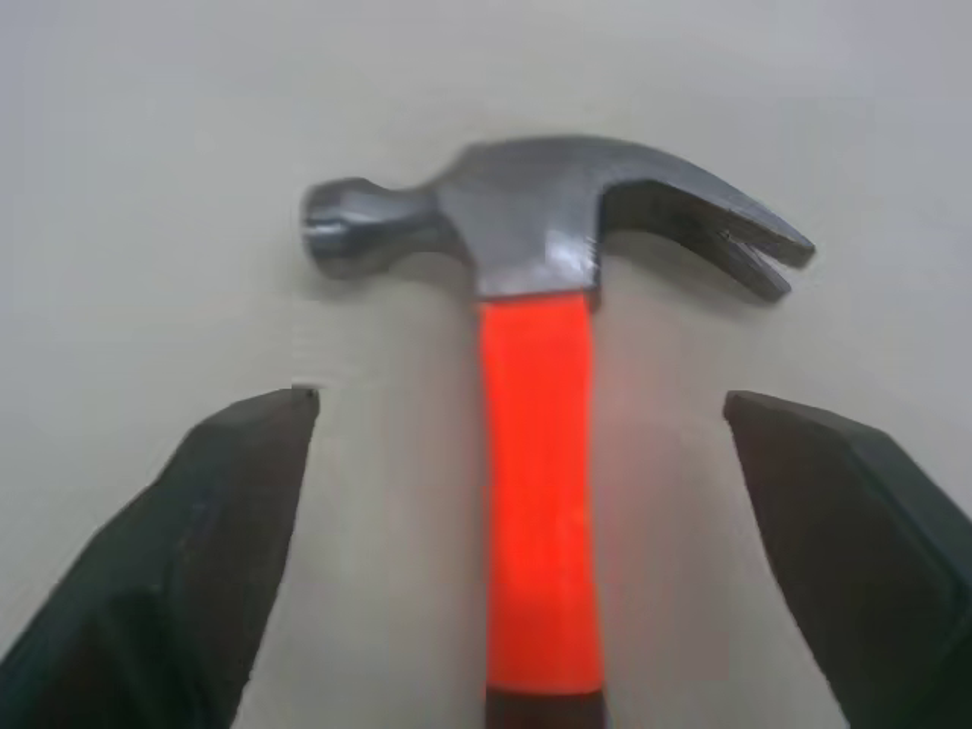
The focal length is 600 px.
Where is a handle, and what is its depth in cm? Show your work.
Location: (544, 644)
Opposite edges: (531, 298), (545, 695)
Apparent size = sqrt((545 - 531)^2 + (695 - 298)^2) = 397 px
Actual size ≈ 6.6 cm
Distance = focal length * actual size / apparent size = 600 * 6.6 / 397 = 10.0 cm
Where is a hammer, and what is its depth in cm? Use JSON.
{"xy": [524, 208], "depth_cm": 11.5}
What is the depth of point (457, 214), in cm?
11.8
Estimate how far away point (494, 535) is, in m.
0.102
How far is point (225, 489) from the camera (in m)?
0.067
